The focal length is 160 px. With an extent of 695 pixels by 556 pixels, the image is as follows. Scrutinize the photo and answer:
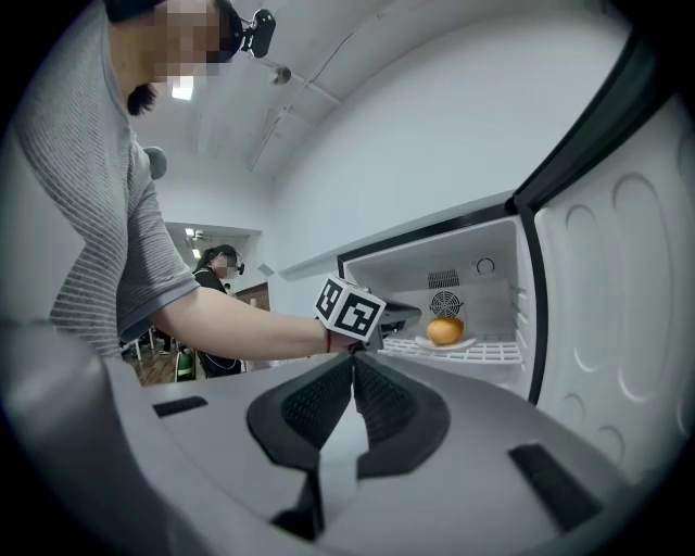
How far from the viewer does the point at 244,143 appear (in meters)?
1.836

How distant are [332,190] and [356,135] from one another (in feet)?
1.788

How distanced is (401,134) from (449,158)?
1.368 feet

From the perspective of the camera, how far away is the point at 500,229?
8.14 inches

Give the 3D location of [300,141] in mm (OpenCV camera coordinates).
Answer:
(-703, -1832, 1863)

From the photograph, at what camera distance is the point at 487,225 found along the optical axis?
0.689ft

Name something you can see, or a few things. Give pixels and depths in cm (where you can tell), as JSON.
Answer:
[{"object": "wire shelf", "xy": [489, 350]}, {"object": "fridge", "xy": [433, 292], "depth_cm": 46.5}, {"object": "white plate", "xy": [447, 348], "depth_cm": 31.4}]

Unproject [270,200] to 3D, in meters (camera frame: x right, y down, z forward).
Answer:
(-1.307, -1.204, 2.400)

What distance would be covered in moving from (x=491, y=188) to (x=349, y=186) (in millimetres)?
1009

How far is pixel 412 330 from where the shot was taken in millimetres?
503

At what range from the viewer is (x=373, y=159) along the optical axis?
108.7 cm

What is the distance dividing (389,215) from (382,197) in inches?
5.78

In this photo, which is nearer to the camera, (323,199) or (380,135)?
(380,135)

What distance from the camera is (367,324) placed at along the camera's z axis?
22.8 centimetres

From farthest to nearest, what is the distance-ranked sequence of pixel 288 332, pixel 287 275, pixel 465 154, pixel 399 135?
pixel 287 275 → pixel 399 135 → pixel 465 154 → pixel 288 332

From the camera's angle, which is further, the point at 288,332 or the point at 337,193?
the point at 337,193

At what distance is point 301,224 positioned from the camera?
1.780 meters

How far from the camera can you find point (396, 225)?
992 mm
